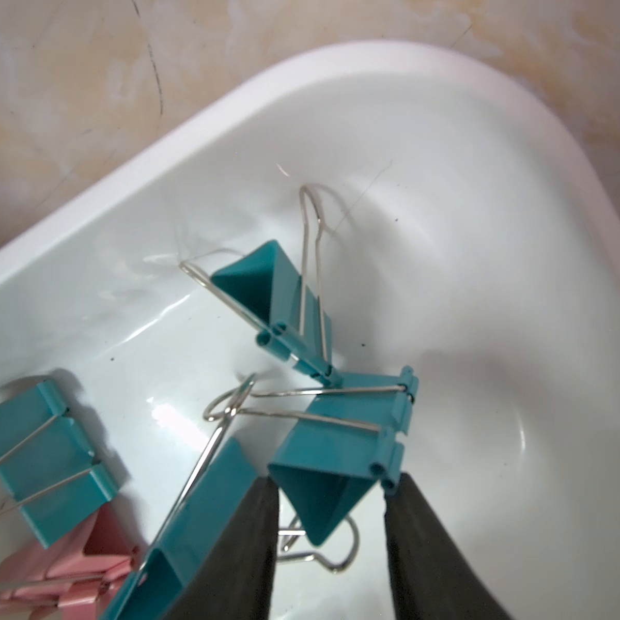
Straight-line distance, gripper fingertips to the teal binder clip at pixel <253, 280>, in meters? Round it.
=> ~0.06 meters
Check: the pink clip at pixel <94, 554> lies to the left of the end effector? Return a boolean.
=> true
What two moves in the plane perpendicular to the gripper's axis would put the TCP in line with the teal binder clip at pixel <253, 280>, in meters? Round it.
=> left: 0.02 meters, up: 0.05 meters
